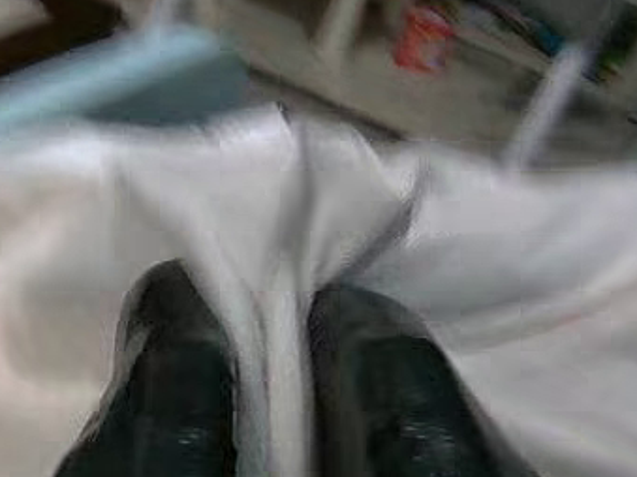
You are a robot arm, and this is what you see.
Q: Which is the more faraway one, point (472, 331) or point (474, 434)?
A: Point (472, 331) sits farther back.
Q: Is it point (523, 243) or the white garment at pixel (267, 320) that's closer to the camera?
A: The closer one is the white garment at pixel (267, 320).
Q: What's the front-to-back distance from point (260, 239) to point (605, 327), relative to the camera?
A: Looks like 0.025m.
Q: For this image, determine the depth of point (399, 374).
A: Roughly 0.070m.
